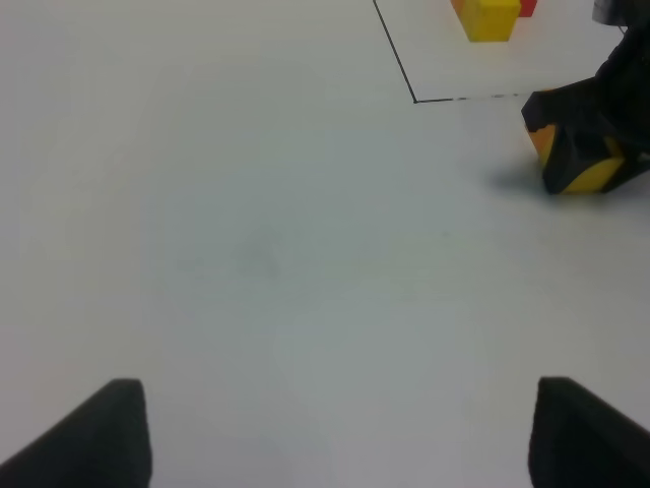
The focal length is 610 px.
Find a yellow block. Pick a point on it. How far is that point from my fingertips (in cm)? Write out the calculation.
Where the fingertips would meet: at (347, 398), depth ~ 12.4 cm
Yellow block: at (485, 19), depth ~ 58.6 cm
Forward = object depth - fingertip depth = 58.6 - 12.4 = 46.2 cm
Right of the fingertips ~ 14.3 cm
Down from the fingertips ~ -24.5 cm
Straight-line distance = sqrt(forward**2 + right**2 + down**2) = sqrt(46.2**2 + 14.3**2 + (-24.5)**2) = 54.2 cm
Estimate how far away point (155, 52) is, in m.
0.550
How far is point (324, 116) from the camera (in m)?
0.519
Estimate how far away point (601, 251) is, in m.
0.454
